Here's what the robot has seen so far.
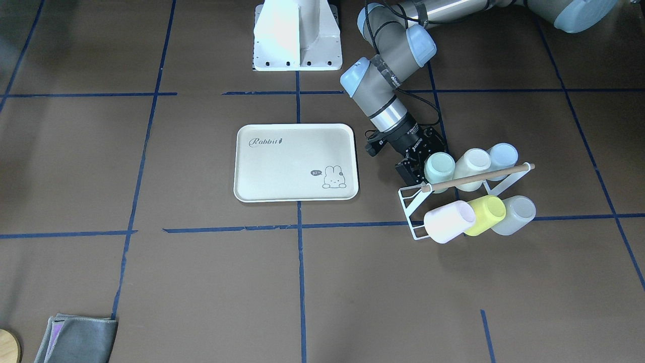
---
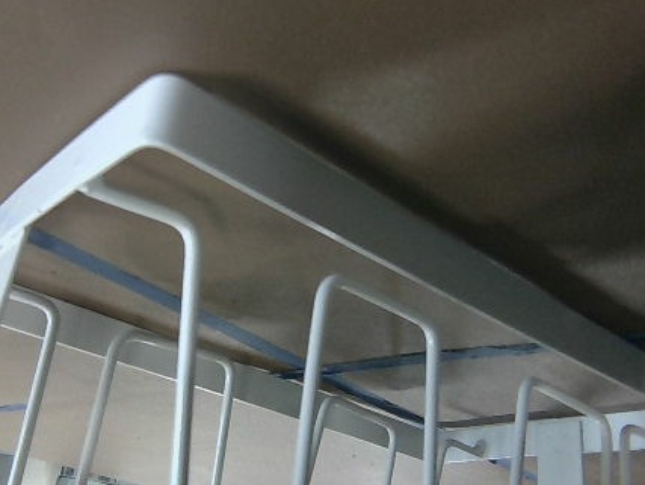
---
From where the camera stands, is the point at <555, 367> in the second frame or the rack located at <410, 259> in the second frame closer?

the rack located at <410, 259> in the second frame

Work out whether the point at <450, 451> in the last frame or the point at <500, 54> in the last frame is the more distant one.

the point at <450, 451> in the last frame

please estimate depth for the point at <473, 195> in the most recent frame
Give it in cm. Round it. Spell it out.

fifteen centimetres

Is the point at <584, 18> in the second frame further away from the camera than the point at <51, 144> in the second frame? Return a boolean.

false

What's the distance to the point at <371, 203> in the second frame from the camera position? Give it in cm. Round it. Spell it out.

fourteen centimetres

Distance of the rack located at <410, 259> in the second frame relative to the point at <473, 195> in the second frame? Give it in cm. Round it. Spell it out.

two centimetres

